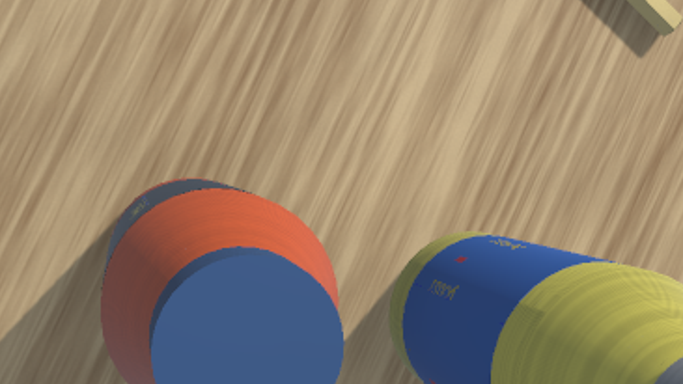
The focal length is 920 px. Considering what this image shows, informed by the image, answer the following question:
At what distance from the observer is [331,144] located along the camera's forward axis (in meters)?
0.281

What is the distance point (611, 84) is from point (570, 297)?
130 millimetres

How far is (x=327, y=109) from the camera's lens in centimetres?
28.0

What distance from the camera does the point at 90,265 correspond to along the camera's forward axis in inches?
10.50

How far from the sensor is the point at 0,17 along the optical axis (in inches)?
10.19

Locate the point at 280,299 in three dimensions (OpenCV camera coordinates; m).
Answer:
(-0.009, 0.017, 0.146)

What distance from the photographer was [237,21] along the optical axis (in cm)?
27.3

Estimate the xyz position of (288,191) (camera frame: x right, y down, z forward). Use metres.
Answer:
(-0.016, 0.000, 0.278)

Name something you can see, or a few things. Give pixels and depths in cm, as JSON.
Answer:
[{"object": "bottle", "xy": [223, 310], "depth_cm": 14.4}]

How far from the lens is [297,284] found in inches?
5.75

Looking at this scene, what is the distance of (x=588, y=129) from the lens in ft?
0.984

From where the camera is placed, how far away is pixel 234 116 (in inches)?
10.79
